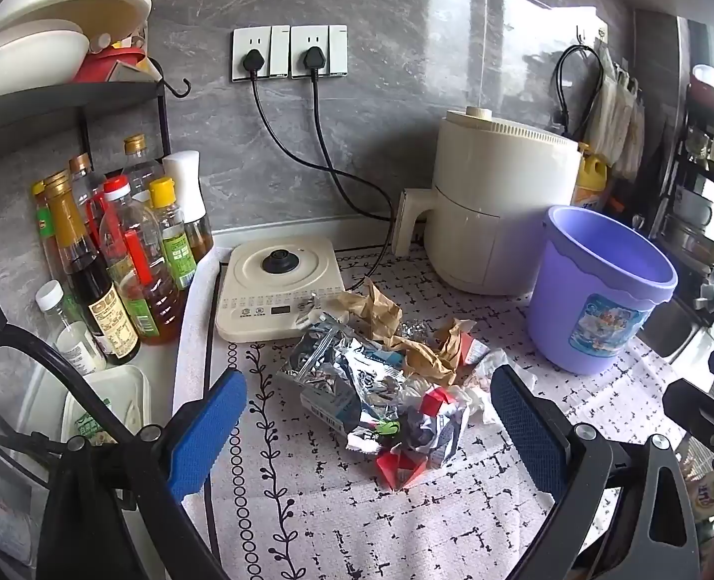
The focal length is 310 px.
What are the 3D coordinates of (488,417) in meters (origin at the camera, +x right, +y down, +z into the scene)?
(0.130, 0.128, 0.266)

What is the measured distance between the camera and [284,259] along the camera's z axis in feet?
1.464

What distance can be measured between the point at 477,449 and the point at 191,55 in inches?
24.93

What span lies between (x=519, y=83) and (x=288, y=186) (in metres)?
0.512

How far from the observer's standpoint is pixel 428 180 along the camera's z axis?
552 millimetres

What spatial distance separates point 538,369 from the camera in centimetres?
33.1

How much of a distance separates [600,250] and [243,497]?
0.542m

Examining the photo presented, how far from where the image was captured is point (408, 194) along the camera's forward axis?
43.7 centimetres

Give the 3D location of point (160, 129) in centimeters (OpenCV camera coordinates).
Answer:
(-30.1, -24.0, 34.9)

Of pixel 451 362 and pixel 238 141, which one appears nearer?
pixel 451 362

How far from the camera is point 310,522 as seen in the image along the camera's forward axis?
0.200 m

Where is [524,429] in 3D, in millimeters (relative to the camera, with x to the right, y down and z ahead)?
(54, 45, 81)

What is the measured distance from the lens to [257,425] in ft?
0.908

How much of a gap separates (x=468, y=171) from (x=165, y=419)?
46.8 centimetres

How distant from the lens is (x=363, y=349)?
297 mm

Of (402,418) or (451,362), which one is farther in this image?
(451,362)

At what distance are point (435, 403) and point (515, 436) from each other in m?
0.151

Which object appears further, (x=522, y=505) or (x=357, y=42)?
(x=357, y=42)

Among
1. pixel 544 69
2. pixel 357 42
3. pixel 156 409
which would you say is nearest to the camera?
pixel 156 409

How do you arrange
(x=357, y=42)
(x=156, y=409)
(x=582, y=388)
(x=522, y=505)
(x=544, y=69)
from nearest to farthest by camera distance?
(x=522, y=505), (x=156, y=409), (x=582, y=388), (x=357, y=42), (x=544, y=69)

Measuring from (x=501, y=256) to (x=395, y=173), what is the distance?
0.822 feet

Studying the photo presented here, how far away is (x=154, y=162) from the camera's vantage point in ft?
1.178

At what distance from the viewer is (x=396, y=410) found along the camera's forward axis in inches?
9.72
